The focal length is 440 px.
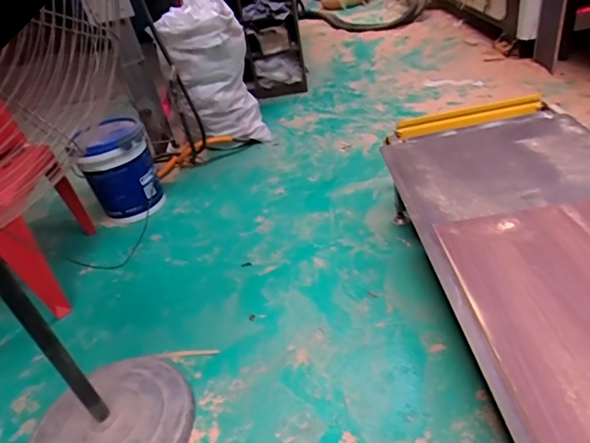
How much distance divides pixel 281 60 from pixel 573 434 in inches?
87.50

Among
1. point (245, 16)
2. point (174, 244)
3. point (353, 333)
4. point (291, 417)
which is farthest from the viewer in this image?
point (245, 16)

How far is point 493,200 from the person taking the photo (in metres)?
1.097

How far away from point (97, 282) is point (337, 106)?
4.782 ft

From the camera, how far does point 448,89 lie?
226.5 cm

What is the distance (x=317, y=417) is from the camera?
1057 millimetres

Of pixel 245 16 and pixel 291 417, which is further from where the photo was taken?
pixel 245 16

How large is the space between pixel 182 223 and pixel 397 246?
2.843 feet

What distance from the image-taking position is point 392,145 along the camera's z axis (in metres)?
1.411

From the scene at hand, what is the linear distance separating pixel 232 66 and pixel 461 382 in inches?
60.35

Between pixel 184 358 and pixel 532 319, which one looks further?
pixel 184 358

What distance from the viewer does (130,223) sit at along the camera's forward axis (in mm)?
1822

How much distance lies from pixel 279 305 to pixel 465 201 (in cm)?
61.9

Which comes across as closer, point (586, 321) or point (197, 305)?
point (586, 321)

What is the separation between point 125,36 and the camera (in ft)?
6.058

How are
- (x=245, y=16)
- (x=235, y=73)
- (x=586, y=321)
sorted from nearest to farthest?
(x=586, y=321)
(x=235, y=73)
(x=245, y=16)

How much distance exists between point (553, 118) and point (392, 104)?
1.039 meters

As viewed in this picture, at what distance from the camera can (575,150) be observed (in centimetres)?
118.8

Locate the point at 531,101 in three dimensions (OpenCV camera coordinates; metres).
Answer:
(0.768, -0.390, 1.442)

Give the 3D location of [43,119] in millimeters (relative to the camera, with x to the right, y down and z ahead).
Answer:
(-918, -373, 1618)

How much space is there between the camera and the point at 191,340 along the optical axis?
4.299 feet

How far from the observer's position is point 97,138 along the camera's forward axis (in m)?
1.736

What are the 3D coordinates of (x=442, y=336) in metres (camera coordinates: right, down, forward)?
(0.390, 0.305, 1.172)
